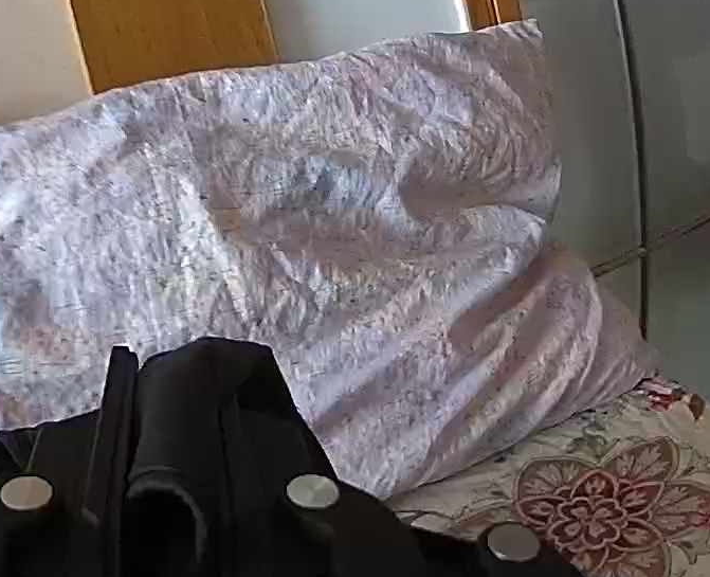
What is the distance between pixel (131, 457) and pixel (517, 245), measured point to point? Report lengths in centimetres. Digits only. 43.3
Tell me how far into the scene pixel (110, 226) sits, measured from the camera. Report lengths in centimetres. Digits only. 40.0
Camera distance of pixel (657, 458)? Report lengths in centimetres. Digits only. 42.8
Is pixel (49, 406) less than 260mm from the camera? No
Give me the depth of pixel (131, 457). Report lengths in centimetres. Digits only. 9.1
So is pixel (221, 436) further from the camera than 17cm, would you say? No
